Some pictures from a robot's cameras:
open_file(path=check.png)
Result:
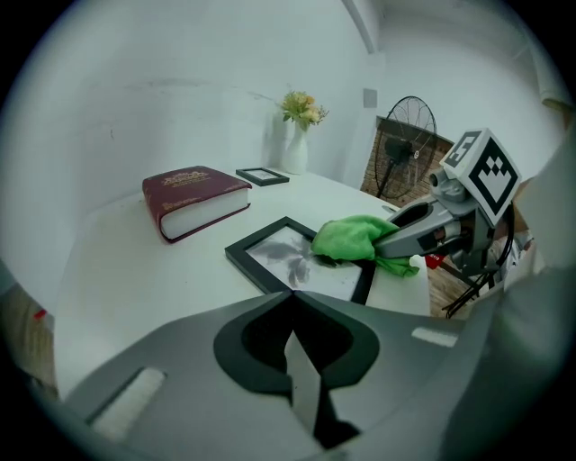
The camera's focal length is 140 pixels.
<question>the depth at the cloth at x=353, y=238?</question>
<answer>0.15 m</answer>
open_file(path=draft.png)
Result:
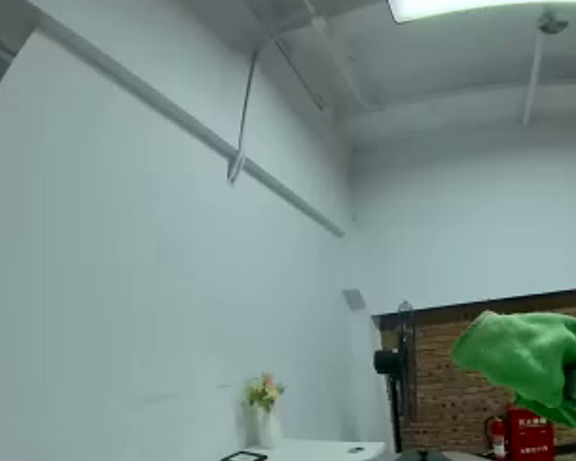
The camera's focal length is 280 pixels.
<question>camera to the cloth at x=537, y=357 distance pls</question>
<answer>0.10 m</answer>
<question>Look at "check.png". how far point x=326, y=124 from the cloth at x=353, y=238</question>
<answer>0.96 m</answer>
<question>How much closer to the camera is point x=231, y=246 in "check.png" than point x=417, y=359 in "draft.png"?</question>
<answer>1.89 m</answer>
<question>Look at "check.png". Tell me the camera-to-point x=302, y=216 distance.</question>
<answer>0.26 m</answer>
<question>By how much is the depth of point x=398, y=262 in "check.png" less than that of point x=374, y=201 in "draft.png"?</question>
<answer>2.45 m</answer>
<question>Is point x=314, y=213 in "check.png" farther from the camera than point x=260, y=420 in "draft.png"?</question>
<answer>No</answer>
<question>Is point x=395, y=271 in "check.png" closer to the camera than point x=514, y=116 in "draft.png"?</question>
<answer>Yes</answer>
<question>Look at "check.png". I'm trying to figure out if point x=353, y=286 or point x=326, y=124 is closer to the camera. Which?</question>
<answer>Point x=353, y=286</answer>
